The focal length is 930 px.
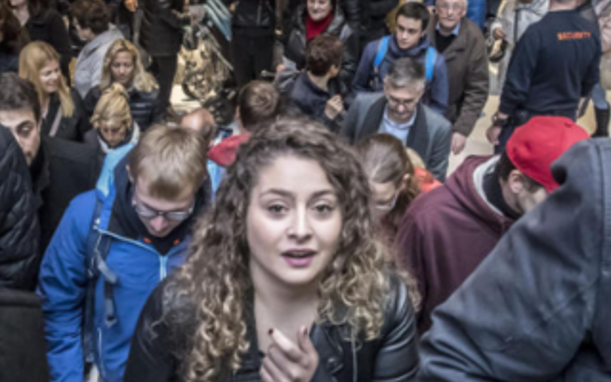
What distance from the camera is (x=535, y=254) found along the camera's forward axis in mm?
1392

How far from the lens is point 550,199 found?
1.41 metres

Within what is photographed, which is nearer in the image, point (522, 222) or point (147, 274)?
point (522, 222)

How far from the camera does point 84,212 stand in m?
3.23

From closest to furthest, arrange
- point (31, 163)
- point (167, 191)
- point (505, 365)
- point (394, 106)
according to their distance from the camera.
point (505, 365), point (167, 191), point (31, 163), point (394, 106)

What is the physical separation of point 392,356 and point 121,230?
4.00ft

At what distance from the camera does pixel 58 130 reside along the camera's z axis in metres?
5.00

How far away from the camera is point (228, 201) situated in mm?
2369

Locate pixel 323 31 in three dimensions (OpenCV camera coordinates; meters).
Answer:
(0.14, -1.23, 7.12)

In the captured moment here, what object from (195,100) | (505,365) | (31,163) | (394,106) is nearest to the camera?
(505,365)

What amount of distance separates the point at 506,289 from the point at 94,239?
207 cm

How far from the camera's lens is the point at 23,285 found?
334cm

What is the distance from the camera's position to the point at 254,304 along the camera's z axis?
2.26m

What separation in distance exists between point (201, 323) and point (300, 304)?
11.2 inches

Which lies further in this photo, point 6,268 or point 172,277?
point 6,268

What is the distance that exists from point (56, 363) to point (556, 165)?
2280 mm

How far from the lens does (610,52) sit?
7.54 m

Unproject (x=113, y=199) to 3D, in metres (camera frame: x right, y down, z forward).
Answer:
(-0.67, 0.03, 3.18)

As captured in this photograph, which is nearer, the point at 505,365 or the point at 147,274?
the point at 505,365

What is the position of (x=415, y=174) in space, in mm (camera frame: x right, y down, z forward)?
(485, -74, 4167)

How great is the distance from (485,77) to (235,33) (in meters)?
2.32

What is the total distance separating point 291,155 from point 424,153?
2.91 m

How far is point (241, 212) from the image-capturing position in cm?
233
